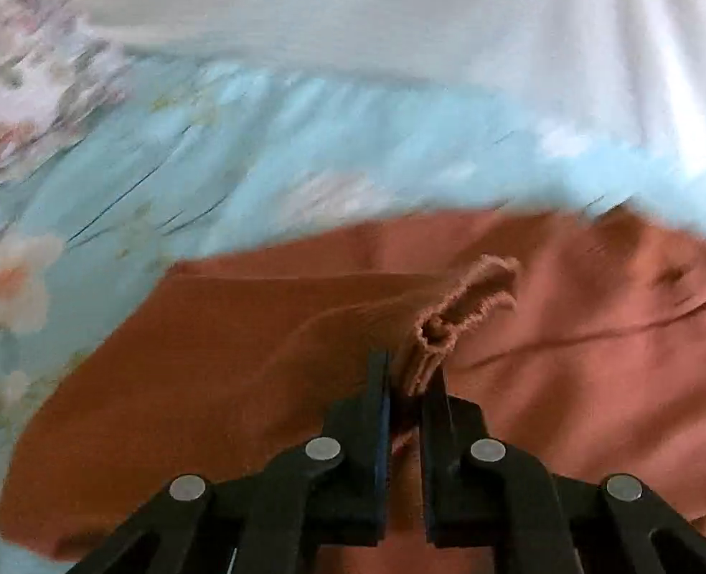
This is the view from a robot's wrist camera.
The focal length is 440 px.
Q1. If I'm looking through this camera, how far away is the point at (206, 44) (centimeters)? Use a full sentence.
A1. The camera sees the point at (206, 44) at a depth of 37.6 cm.

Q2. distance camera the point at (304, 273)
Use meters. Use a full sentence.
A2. Looking through the camera, the point at (304, 273) is about 0.268 m away.

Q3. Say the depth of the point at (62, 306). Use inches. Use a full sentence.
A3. Relative to the camera, the point at (62, 306) sits at a depth of 9.3 in.

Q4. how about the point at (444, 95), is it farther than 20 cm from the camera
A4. yes

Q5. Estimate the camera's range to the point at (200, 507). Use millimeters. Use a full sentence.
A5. The estimated depth of the point at (200, 507) from the camera is 66 mm.

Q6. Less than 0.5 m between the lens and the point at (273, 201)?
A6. yes

